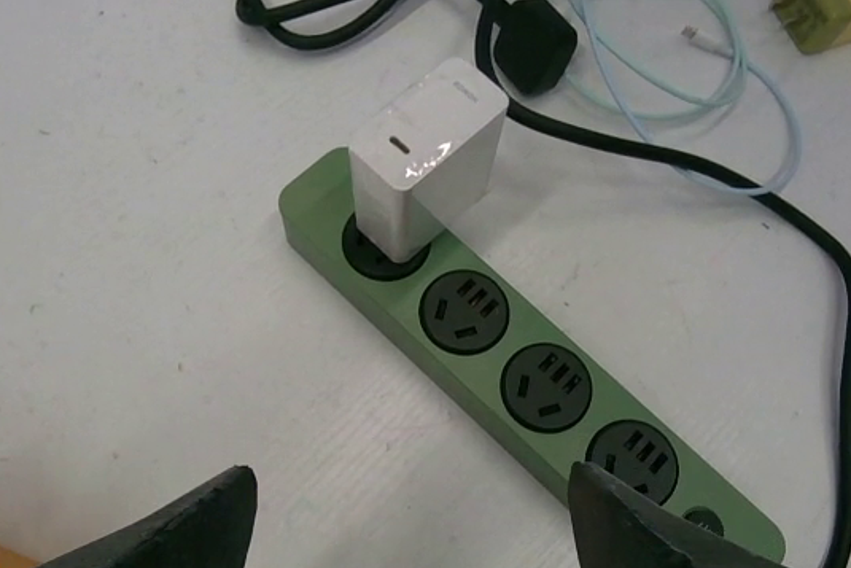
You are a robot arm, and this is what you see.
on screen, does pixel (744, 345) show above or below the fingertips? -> above
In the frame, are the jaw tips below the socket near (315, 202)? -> yes
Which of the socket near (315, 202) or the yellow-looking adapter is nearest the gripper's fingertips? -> socket
